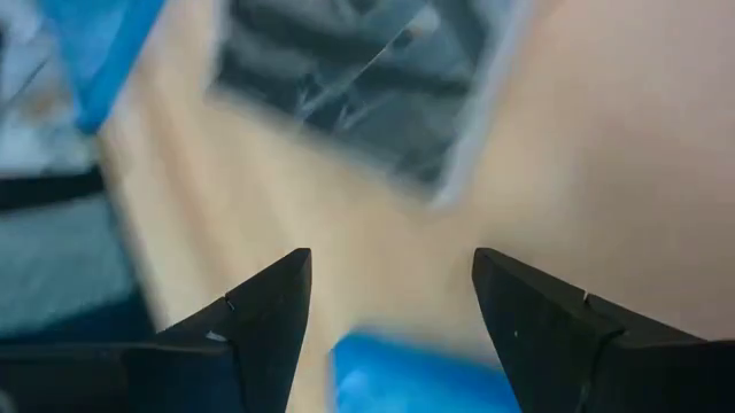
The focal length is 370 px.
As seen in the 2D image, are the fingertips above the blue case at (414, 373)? yes
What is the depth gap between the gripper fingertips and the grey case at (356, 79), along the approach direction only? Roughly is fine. 4 cm
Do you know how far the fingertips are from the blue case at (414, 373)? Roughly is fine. 4 cm
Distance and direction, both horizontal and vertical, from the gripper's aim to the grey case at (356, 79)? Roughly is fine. 1 cm left, 5 cm up
